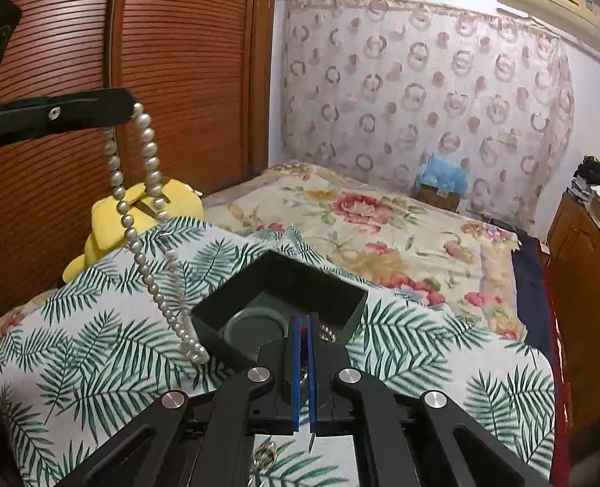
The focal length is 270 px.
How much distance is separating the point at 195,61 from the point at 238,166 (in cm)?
61.5

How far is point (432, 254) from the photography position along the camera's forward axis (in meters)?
0.929

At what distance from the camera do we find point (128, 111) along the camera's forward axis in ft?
0.321

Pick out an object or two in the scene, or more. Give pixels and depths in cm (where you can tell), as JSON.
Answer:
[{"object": "leaf-print cloth", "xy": [83, 354], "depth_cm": 23.0}, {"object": "pearl necklace", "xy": [131, 234]}, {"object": "dark box", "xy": [278, 292], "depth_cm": 33.2}]

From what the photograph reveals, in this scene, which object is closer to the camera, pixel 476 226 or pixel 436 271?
pixel 436 271

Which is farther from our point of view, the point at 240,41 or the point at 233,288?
the point at 240,41

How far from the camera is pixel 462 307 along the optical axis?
2.255 feet

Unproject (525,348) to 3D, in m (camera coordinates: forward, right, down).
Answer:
(0.246, 0.295, 0.134)

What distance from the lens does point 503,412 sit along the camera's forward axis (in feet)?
0.608

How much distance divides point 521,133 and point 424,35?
0.953 m

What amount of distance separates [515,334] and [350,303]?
679mm

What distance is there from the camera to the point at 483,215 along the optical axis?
170.6cm

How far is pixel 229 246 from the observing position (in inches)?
16.49

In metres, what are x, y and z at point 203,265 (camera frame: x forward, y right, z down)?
(0.380, -0.140, 0.031)

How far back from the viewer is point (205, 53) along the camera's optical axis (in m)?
0.903

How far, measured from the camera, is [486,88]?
1.322 meters

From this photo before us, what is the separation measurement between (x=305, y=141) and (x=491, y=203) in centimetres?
157.2

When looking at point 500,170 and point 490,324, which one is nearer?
point 490,324
